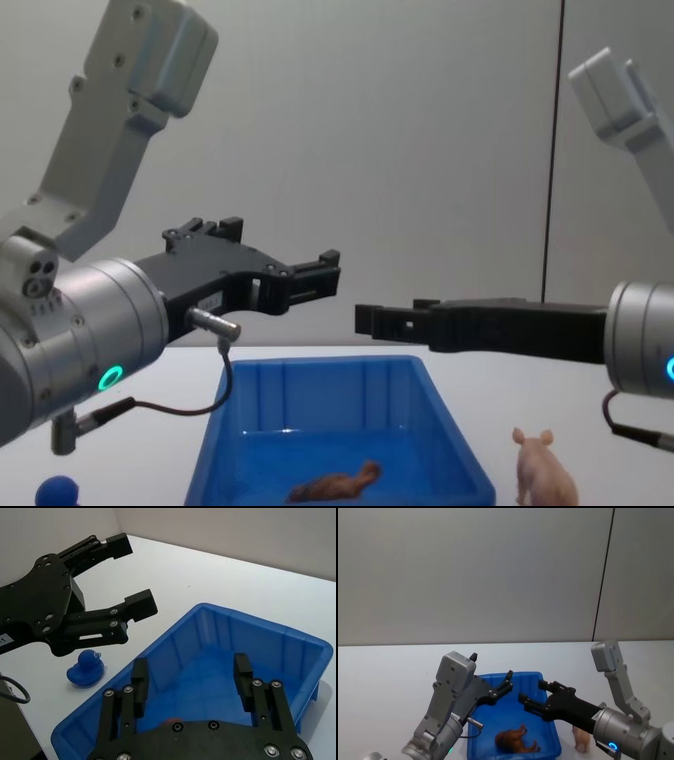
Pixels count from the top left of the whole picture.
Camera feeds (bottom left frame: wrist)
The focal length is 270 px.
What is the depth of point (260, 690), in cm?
14.7
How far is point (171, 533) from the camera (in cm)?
73.1
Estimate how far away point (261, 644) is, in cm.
33.5
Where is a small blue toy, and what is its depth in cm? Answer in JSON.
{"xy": [86, 670], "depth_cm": 37.8}
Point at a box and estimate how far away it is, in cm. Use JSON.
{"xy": [265, 630], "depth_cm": 31.8}
